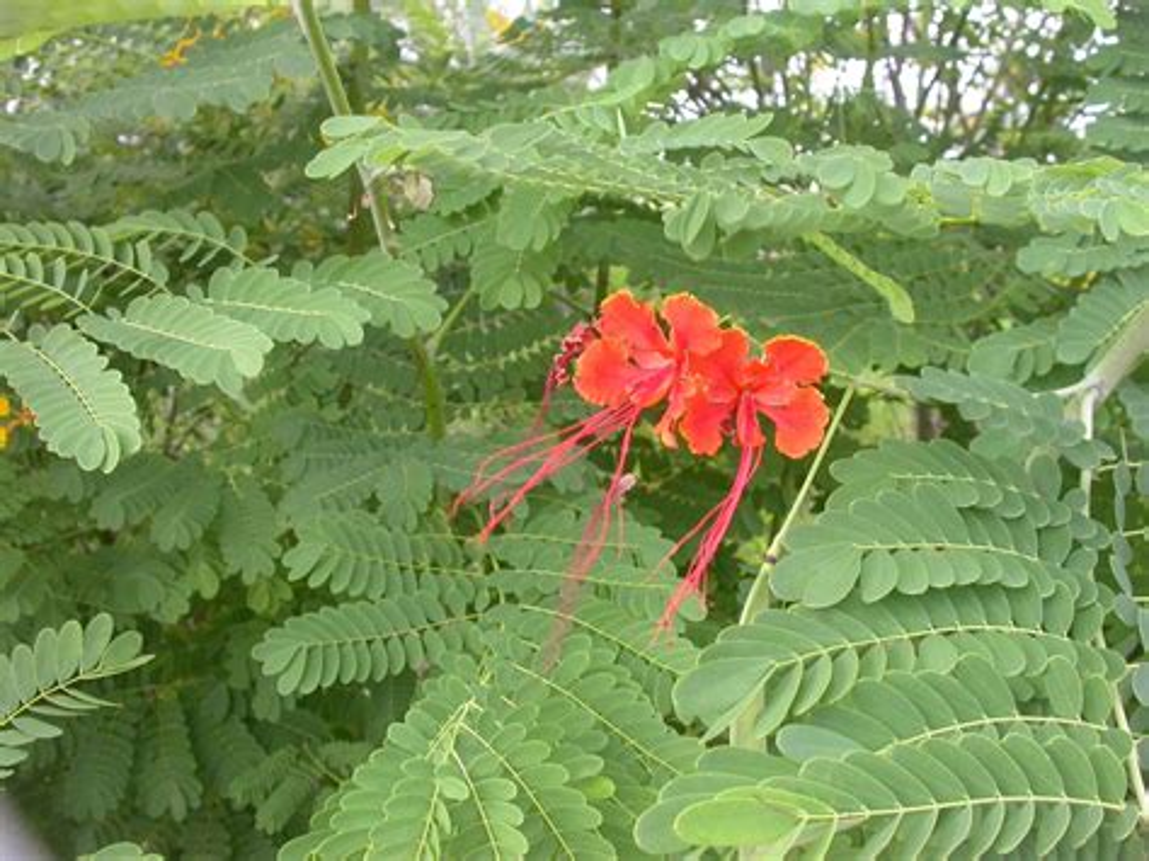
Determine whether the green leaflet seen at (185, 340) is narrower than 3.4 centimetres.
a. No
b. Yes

b

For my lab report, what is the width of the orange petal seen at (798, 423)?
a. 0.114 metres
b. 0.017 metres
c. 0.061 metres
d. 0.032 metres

b

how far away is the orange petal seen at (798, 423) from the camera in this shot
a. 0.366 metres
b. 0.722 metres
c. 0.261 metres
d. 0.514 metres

d

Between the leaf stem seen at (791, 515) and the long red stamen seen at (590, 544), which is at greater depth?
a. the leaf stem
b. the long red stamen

b

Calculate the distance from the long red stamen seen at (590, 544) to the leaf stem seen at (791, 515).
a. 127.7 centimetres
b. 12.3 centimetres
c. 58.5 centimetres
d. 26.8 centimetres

b

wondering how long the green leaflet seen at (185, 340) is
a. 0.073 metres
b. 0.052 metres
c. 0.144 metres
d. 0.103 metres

b

